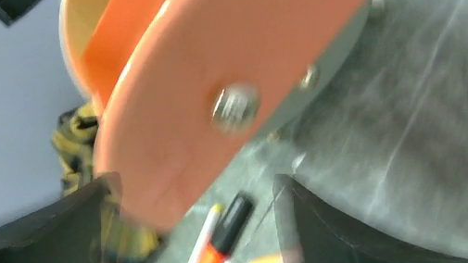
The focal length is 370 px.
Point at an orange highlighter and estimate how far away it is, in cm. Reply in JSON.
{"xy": [229, 228], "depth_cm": 40.6}
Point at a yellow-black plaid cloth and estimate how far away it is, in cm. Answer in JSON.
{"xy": [128, 244], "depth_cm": 52.5}
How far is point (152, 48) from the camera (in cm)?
13.0
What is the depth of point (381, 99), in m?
0.32
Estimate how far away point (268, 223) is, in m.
0.38
